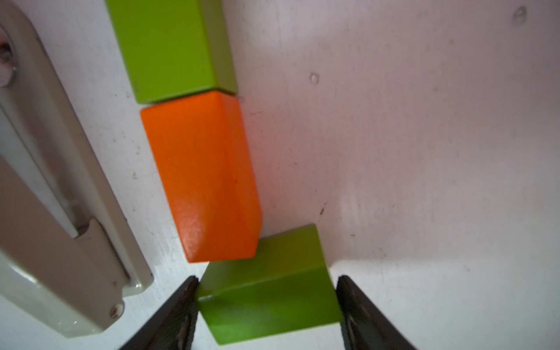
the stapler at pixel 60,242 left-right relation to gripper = left
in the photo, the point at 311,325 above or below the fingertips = below
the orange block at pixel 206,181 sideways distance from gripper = left by 2.4 centimetres
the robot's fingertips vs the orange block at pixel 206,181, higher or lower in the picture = lower
